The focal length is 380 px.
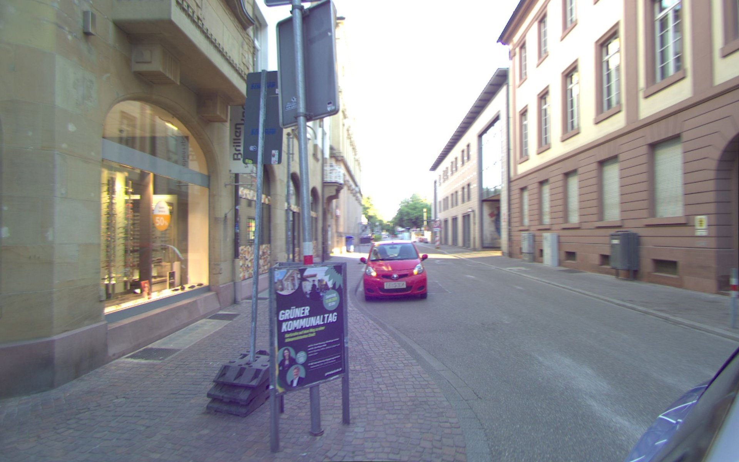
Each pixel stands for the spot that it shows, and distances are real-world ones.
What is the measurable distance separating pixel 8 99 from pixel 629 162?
14934 mm

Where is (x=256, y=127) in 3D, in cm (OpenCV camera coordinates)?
(-103, -92, 366)

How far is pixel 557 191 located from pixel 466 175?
64.5 feet

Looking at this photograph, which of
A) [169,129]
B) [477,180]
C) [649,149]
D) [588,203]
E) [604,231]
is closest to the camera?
[169,129]

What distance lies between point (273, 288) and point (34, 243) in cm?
718

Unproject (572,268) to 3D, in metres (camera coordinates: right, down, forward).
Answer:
(8.41, 1.64, 15.44)

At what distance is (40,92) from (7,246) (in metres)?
1.45

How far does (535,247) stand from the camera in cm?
2005

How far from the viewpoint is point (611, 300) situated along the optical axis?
909 cm

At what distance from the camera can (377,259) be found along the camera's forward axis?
31.9ft

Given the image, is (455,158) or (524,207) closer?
(524,207)

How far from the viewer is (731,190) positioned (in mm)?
9117

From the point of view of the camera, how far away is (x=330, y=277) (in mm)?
13574

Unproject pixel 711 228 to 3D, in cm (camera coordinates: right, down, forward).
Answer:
(855, 5, 943)

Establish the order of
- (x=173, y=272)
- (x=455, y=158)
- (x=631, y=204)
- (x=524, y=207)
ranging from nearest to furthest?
(x=173, y=272), (x=631, y=204), (x=524, y=207), (x=455, y=158)

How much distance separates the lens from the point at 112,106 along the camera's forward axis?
4622mm

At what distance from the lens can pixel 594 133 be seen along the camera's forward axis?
14593 millimetres

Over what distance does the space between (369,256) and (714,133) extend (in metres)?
8.89

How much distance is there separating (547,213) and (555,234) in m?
2.29

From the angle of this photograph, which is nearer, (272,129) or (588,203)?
(272,129)

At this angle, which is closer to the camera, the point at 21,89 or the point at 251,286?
the point at 21,89

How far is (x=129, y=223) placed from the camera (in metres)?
6.67

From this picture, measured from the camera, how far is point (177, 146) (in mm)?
7858
